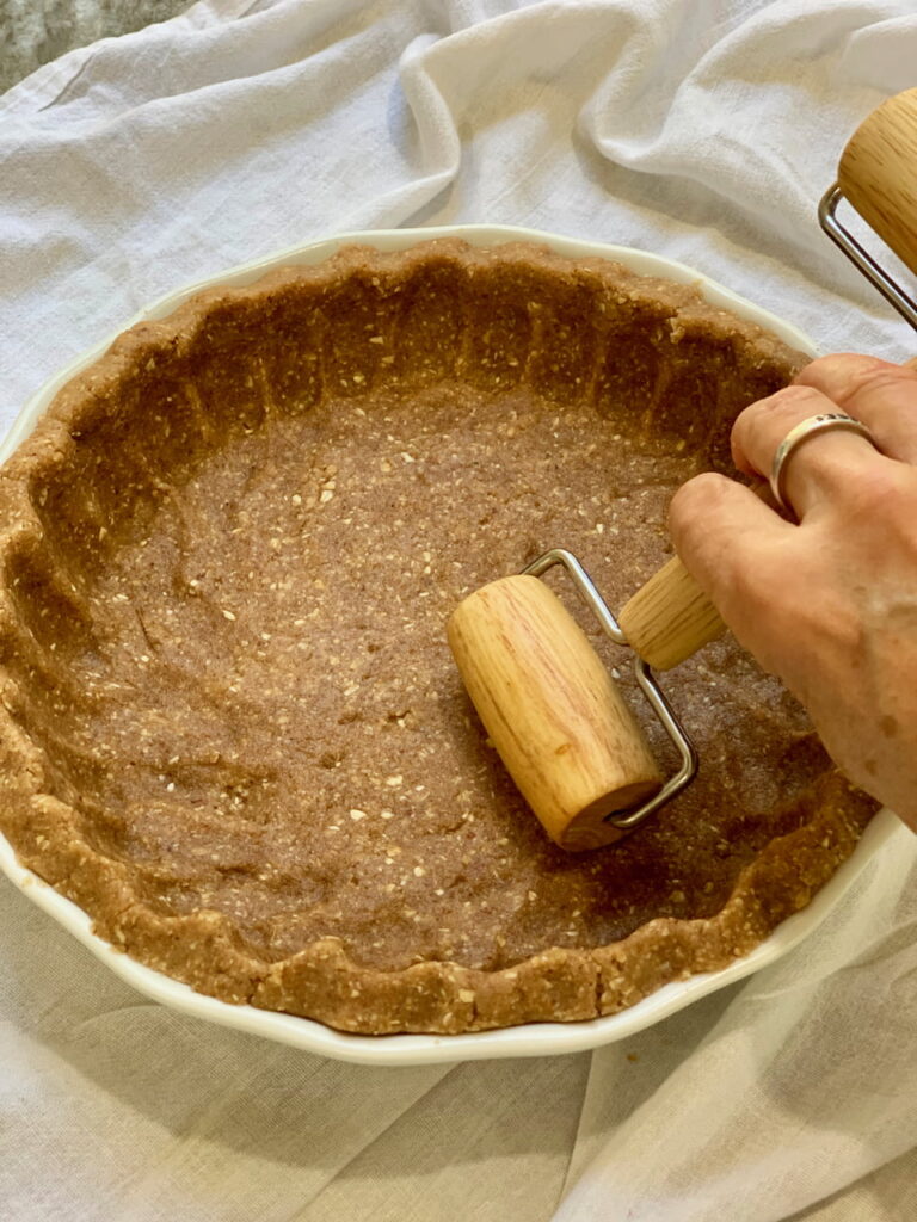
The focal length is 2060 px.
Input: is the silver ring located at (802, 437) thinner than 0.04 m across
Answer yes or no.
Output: Yes.
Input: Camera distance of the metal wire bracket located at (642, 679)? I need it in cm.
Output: Approx. 49.2 cm.
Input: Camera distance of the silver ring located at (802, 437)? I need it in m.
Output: Approx. 0.426 m.
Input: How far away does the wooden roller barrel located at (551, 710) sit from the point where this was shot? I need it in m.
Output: Approx. 0.488 m.
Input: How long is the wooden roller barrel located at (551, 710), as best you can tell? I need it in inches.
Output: Approx. 2.6 in.
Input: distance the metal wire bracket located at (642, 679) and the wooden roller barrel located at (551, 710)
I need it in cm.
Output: Approx. 2.4 cm.
